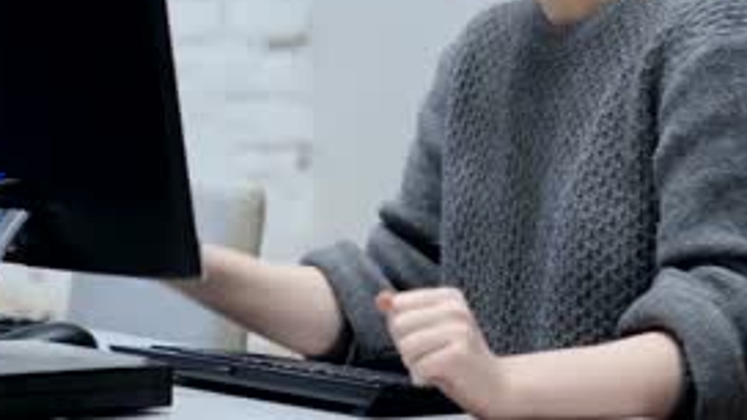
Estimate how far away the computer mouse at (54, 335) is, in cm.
322.0
